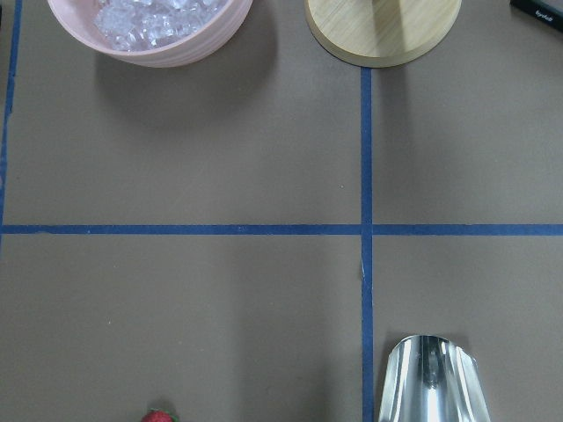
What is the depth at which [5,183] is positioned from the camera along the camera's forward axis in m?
0.46

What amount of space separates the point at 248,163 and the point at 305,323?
16.5 cm

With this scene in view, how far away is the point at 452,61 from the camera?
383 mm

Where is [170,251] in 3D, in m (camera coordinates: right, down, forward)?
(-0.114, 0.043, 0.413)

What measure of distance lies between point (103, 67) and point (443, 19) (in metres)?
0.35

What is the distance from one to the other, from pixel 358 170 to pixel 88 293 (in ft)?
1.00

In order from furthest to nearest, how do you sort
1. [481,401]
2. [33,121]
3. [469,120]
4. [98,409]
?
1. [33,121]
2. [98,409]
3. [469,120]
4. [481,401]

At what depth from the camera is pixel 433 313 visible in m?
0.36

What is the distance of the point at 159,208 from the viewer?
419 mm

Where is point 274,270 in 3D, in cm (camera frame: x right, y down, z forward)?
(-0.7, 5.9, 39.3)

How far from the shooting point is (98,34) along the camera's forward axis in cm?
38.4

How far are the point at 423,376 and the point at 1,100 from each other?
1.746 ft

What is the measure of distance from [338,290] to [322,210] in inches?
3.02

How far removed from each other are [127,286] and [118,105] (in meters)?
0.19

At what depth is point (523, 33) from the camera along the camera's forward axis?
37.4cm

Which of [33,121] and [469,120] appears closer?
[469,120]

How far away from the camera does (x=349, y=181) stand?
388 millimetres

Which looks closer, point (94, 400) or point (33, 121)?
point (94, 400)

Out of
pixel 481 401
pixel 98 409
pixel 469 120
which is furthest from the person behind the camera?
pixel 98 409

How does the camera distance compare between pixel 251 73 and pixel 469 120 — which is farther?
pixel 251 73

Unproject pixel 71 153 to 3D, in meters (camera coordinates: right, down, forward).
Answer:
(-0.230, -0.061, 0.443)

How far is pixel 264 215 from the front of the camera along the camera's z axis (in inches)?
15.73

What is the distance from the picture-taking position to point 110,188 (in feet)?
1.42
